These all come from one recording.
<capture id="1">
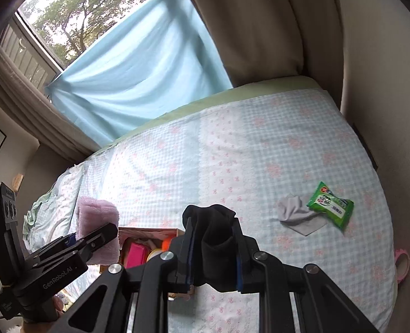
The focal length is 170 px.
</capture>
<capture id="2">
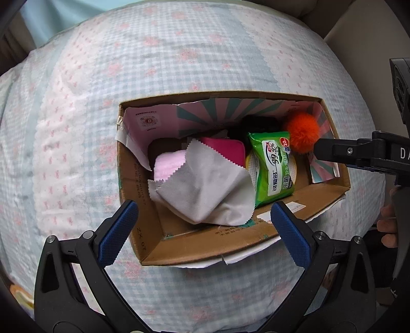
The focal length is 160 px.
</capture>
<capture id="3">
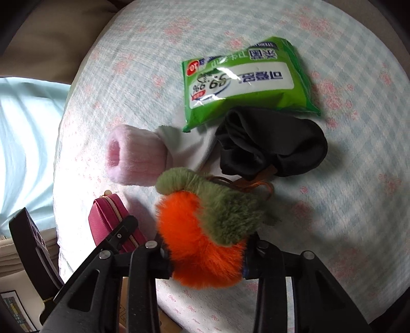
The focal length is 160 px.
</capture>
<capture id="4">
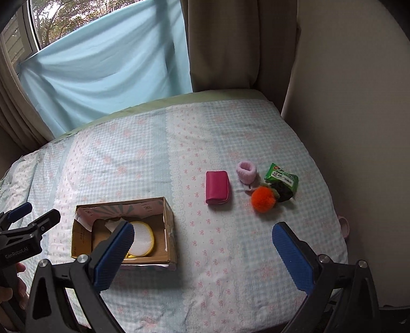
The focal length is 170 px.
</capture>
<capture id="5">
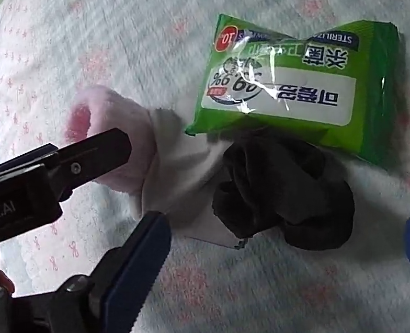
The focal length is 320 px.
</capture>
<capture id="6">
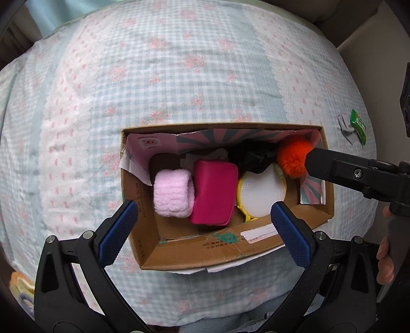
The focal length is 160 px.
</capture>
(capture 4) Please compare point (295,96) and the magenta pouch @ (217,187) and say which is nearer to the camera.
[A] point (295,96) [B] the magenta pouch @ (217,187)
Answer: B
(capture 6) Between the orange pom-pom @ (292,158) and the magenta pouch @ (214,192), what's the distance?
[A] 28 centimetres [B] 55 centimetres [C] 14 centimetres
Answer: C
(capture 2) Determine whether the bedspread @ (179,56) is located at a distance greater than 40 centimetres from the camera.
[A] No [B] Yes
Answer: A
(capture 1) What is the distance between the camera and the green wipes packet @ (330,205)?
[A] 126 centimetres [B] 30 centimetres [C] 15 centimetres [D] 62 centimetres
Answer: B
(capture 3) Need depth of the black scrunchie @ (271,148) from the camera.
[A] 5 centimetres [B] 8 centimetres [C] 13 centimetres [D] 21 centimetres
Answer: B
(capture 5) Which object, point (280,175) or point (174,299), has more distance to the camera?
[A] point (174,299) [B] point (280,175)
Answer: A
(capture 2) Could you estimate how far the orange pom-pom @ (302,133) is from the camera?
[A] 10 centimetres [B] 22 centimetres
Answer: B
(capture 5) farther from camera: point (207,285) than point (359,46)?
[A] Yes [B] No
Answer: A
